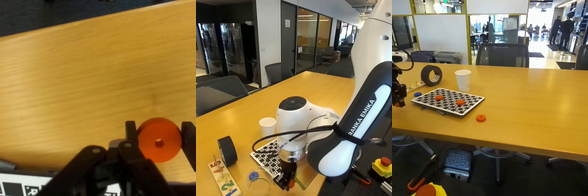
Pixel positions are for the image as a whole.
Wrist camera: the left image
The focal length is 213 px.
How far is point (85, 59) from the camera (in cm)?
18.9
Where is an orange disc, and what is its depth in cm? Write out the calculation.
Pixel: (157, 155)
Edge pixels: (158, 117), (161, 162)
Size in pixels = √((161 − 158)² + (162 − 117)²) = 45 px
Physical size ≈ 3.6 cm
Depth = focal length × physical size / size in pixels = 213 × 3.6 / 45 = 17.0 cm
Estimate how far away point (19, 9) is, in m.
1.172
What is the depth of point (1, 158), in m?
0.233
